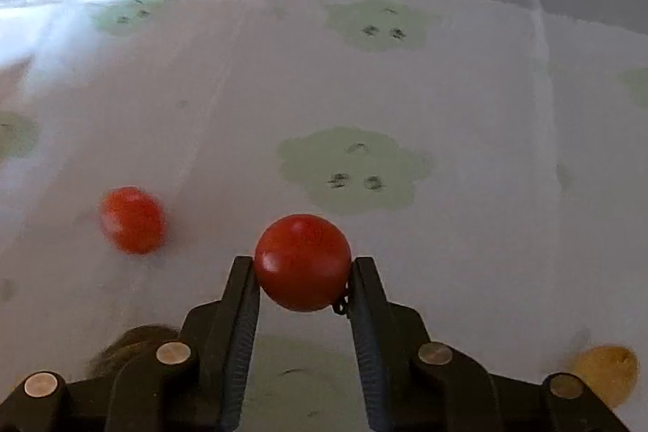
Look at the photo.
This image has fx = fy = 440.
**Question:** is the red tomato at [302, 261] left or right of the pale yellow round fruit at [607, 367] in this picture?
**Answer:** left

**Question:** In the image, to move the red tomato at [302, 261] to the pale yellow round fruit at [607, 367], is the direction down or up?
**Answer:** down

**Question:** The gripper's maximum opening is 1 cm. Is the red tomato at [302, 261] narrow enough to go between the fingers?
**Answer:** no

